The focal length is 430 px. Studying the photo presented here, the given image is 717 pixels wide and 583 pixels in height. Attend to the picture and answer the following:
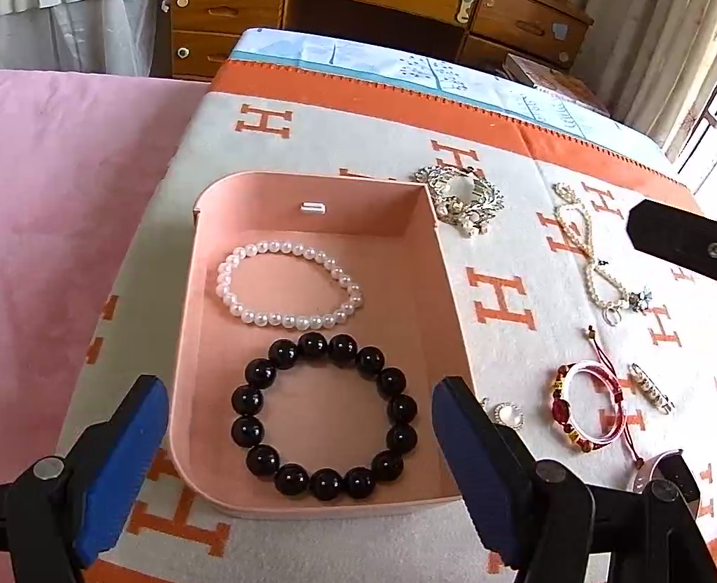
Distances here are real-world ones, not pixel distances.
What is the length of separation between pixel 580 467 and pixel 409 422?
117mm

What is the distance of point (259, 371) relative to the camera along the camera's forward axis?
200mm

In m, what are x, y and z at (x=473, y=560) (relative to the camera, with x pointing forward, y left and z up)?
(0.179, -0.062, -0.133)

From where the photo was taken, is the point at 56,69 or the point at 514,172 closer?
the point at 514,172

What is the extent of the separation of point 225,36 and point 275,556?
1249 mm

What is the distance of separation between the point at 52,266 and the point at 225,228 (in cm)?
25.1

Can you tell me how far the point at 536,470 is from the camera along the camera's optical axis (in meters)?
0.08

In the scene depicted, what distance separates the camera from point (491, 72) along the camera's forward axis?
106.2cm

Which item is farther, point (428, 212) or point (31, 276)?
point (31, 276)

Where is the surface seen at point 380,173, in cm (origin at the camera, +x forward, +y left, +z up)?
(33.0, -1.9, 9.2)

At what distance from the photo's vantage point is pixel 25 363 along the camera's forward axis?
290mm

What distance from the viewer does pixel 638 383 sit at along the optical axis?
0.27 metres

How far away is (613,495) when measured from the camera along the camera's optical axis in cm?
7.3

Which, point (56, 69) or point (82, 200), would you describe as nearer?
point (82, 200)

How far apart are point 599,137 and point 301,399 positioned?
21.02 inches

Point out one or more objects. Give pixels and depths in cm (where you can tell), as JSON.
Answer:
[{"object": "white pearl bracelet", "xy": [277, 319]}, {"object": "silver bar clip", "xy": [652, 389], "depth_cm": 25.9}, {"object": "black bead bracelet", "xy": [326, 485]}, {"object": "pink tray", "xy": [319, 211], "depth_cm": 25.4}, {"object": "red string bracelet", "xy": [589, 407]}]

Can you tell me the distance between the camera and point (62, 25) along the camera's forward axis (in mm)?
839

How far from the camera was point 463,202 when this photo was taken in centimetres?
32.5
